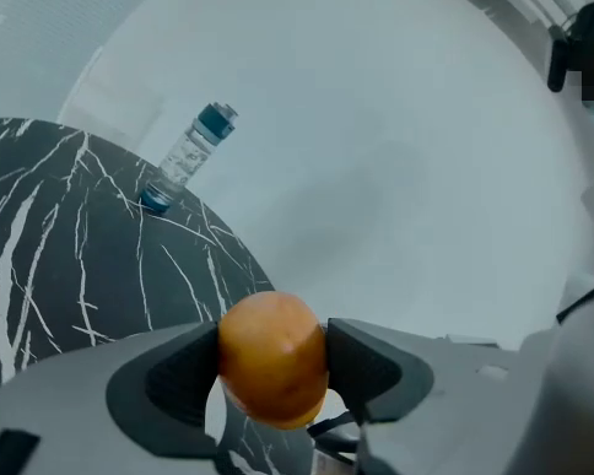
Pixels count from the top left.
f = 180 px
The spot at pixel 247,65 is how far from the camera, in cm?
It's about 56.6 centimetres away.

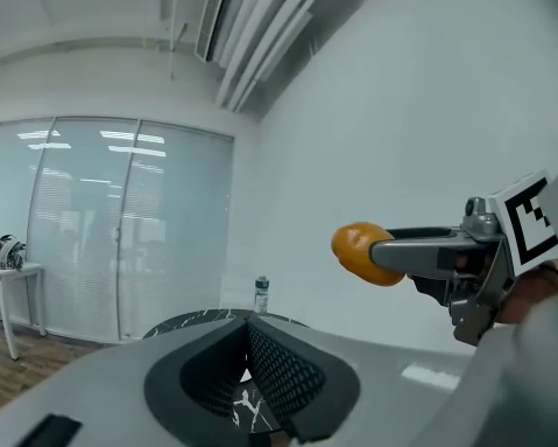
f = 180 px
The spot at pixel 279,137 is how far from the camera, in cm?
It's about 161.0 centimetres away.

